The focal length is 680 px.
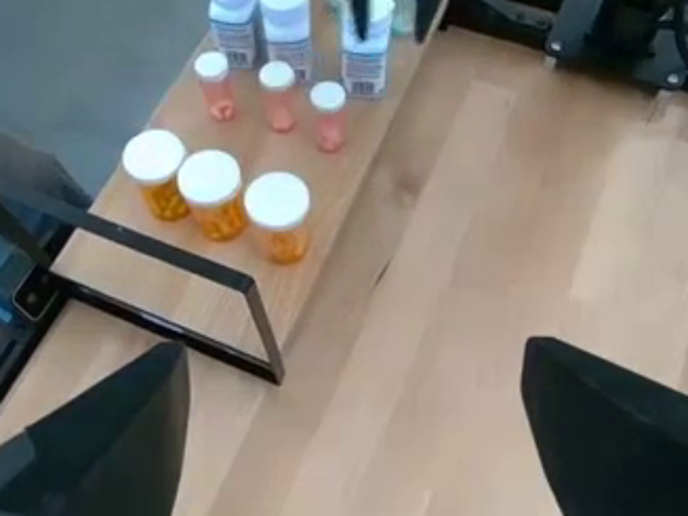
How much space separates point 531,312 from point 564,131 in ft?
0.620

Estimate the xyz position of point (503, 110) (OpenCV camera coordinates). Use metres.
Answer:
(0.150, -0.139, 0.654)

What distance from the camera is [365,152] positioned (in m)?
0.577

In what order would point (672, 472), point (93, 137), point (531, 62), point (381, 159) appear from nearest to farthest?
1. point (672, 472)
2. point (381, 159)
3. point (531, 62)
4. point (93, 137)

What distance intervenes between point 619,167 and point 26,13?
6.093 ft

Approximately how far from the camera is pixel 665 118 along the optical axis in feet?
2.118

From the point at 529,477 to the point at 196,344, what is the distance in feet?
0.879

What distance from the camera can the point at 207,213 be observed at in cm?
49.6

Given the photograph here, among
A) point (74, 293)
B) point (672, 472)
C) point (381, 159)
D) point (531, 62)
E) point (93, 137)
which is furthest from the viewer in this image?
point (93, 137)

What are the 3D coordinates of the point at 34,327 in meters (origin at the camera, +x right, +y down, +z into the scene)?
(-0.255, 0.057, 0.545)

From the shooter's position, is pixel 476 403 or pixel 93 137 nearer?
pixel 476 403

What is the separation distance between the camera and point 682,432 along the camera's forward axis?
0.251 feet

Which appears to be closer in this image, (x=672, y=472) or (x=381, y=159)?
(x=672, y=472)

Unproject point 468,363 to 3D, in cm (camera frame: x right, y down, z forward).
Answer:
(9.5, 8.2, 53.8)

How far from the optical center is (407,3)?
60.5 cm

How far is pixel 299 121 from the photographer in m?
0.594

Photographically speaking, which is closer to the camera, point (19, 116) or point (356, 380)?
point (356, 380)

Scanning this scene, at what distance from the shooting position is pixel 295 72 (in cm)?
59.0

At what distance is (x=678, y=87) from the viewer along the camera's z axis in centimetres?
63.5

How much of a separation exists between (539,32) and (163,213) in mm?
405

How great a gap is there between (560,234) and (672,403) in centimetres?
52.7

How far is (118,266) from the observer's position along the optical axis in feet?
1.735

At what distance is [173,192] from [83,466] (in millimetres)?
465
